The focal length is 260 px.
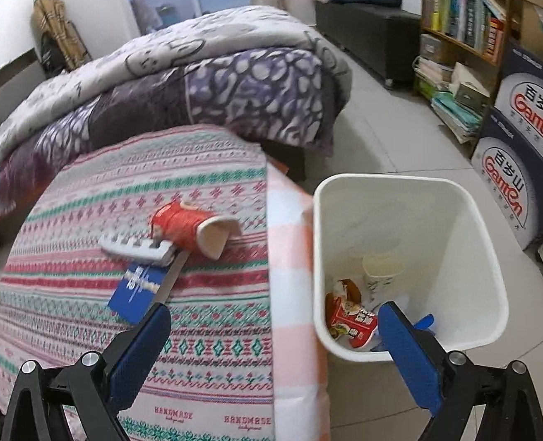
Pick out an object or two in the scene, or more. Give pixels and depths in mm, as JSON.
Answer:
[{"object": "bin", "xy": [479, 230], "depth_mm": 246}, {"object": "red snack wrapper", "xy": [352, 319], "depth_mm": 398}, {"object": "paper cup", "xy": [381, 273], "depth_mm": 432}]

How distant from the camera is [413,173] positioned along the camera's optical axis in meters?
0.677

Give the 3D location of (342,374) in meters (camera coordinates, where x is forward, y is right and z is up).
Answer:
(0.396, 0.131, -0.283)

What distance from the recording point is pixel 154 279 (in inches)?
9.58

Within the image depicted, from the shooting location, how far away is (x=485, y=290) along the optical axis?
218 mm

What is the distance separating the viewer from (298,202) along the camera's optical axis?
1.011ft

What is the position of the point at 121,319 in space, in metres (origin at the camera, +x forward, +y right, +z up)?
(0.237, -0.171, -0.109)

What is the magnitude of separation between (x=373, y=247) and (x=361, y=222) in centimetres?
6.8

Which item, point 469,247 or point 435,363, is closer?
point 435,363

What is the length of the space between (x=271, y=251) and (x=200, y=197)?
129 mm

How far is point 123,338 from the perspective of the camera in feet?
0.235

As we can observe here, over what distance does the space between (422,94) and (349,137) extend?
583mm

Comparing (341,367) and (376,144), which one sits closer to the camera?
(341,367)

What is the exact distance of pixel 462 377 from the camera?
4.8 centimetres

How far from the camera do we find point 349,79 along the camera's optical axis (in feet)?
1.868

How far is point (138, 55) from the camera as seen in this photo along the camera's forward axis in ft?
1.543

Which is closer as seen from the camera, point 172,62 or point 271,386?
point 271,386

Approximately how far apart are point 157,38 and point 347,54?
1.204 metres
